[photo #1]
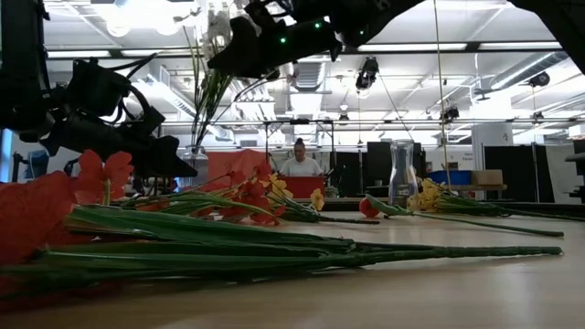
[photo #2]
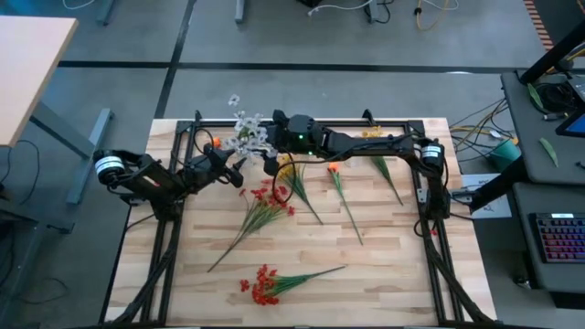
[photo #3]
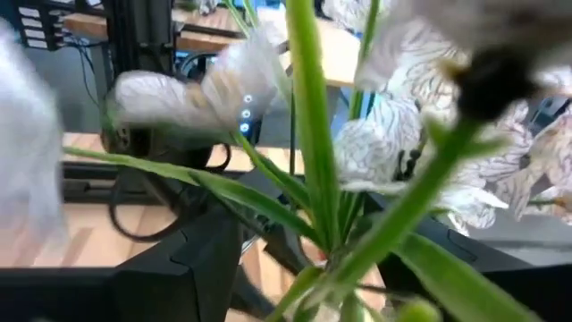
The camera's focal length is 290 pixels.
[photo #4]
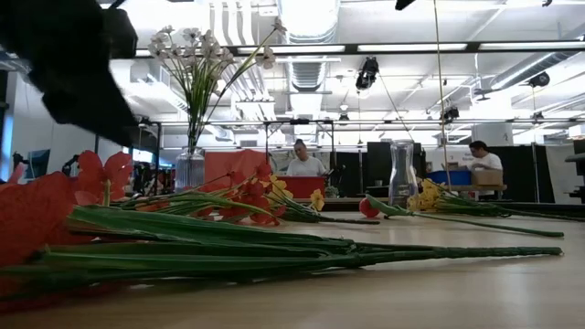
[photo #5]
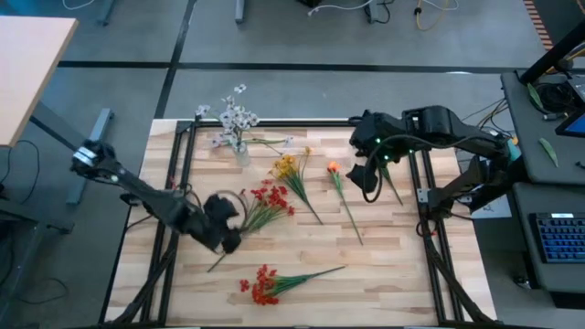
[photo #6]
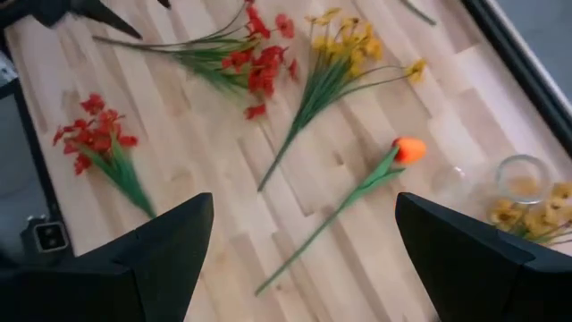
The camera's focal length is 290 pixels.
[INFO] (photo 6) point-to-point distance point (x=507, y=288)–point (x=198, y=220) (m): 0.08
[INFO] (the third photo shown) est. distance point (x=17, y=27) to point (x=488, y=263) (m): 1.80
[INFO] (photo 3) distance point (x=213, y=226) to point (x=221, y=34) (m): 1.49
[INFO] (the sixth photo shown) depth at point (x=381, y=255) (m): 0.40
